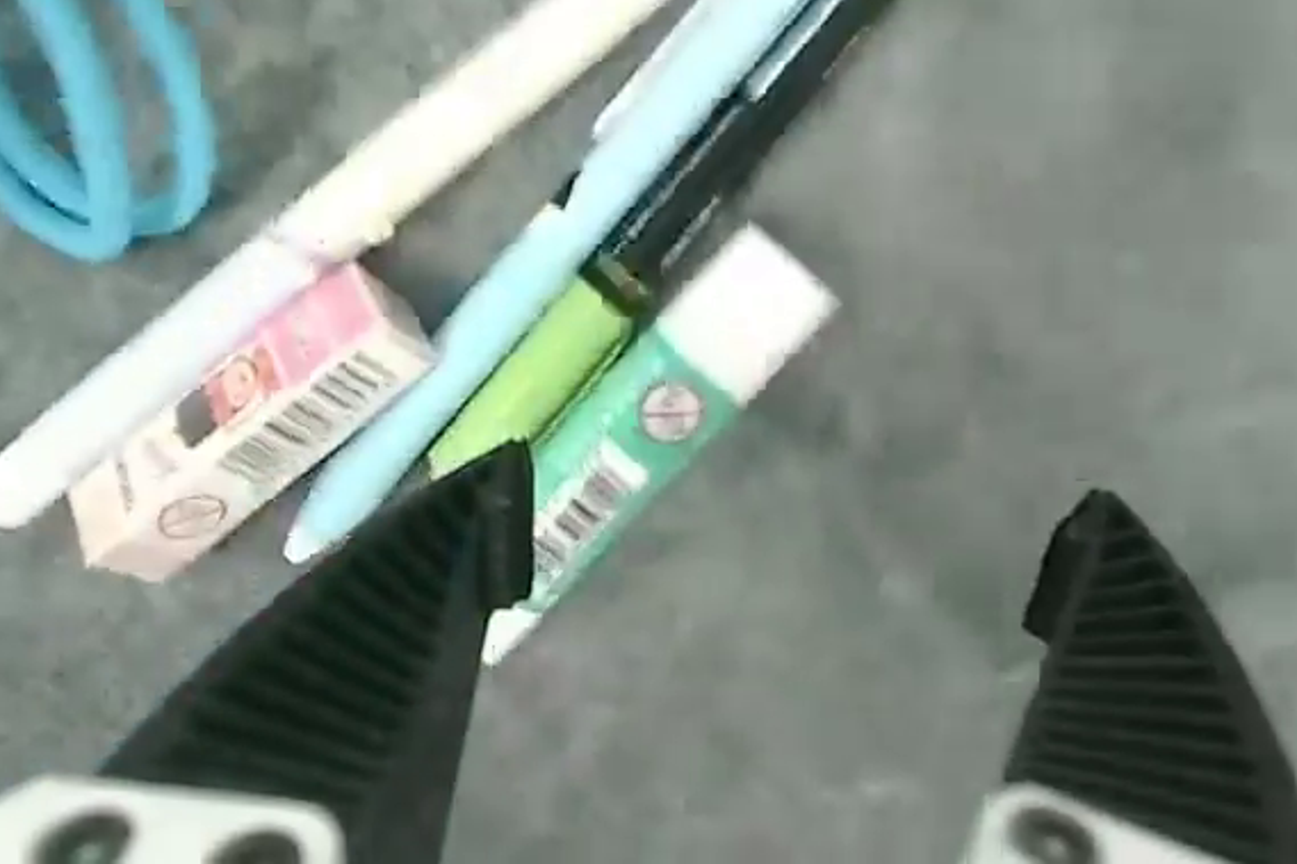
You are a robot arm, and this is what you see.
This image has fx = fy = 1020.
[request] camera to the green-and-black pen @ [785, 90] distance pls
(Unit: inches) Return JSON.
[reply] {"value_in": 6.3}
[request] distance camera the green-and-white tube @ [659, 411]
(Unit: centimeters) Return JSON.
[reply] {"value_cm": 15.9}
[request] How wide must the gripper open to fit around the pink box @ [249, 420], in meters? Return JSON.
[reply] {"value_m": 0.021}
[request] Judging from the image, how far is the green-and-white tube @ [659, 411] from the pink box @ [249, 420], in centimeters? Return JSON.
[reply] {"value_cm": 6.1}
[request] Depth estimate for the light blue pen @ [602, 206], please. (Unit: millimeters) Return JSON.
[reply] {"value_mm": 160}
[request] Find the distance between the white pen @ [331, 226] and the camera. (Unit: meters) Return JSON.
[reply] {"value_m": 0.157}
